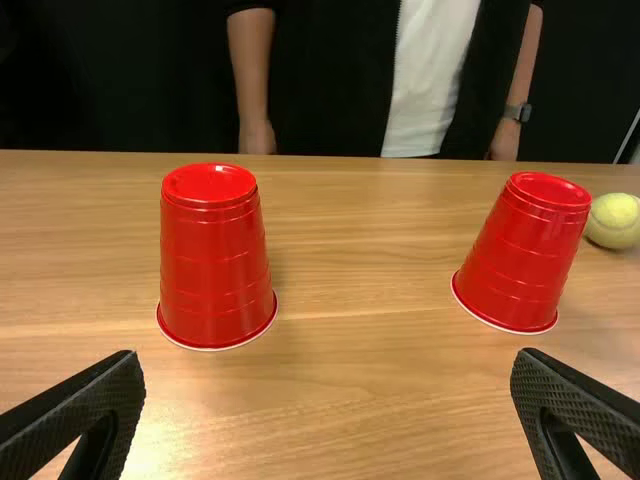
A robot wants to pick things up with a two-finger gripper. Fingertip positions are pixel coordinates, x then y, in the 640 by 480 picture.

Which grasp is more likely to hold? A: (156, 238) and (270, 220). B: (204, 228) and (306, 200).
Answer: A

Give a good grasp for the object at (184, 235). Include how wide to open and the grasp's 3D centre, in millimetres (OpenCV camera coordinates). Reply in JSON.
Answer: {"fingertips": [[143, 230], [277, 223]], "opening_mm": 90, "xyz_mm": [-77, -8, 271]}

